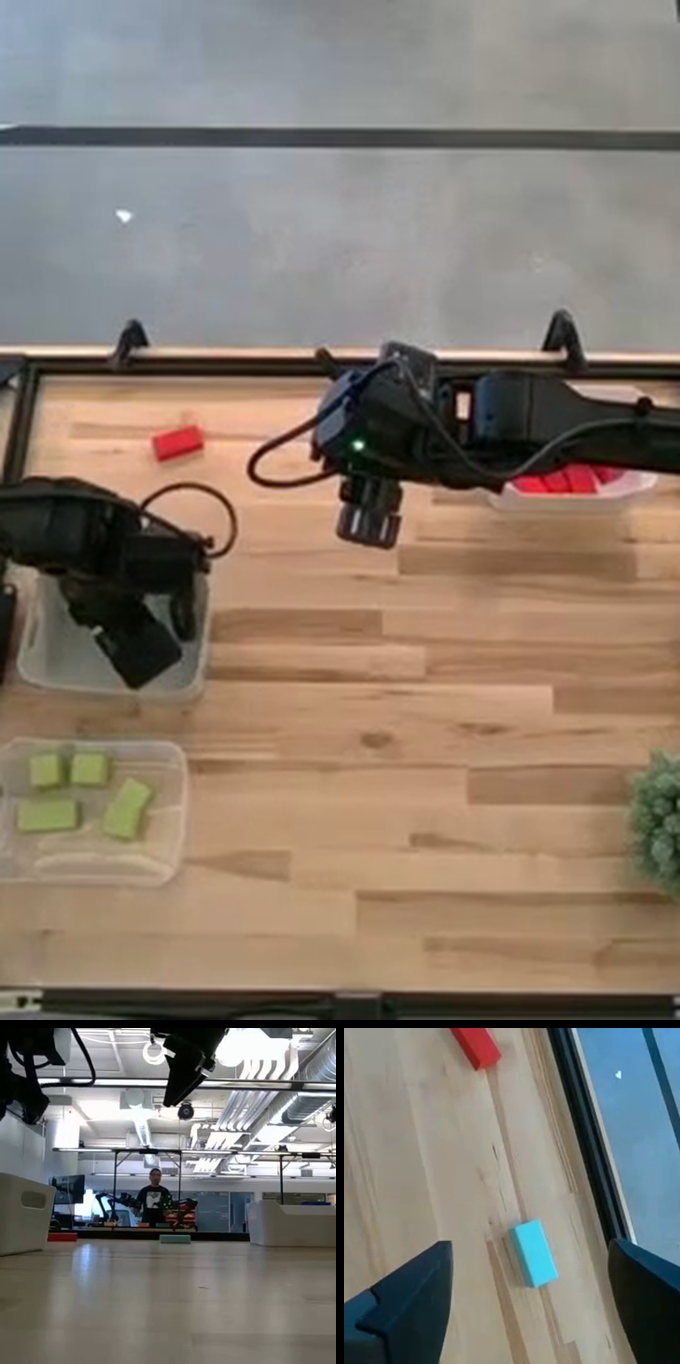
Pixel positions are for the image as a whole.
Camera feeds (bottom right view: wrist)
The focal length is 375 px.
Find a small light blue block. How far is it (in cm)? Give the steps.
Location: (534, 1254)
Edge pixels: (524, 1225), (544, 1283)
Size in the image = √((544 - 524)² + (1283 - 1225)²) = 61 px
Physical size ≈ 6.0 cm
Distance from the camera = focal length × physical size / size in the image = 375 × 6.0 / 61 = 36.9 cm
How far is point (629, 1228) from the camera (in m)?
0.42
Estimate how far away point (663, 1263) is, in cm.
8.7
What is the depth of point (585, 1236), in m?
0.41
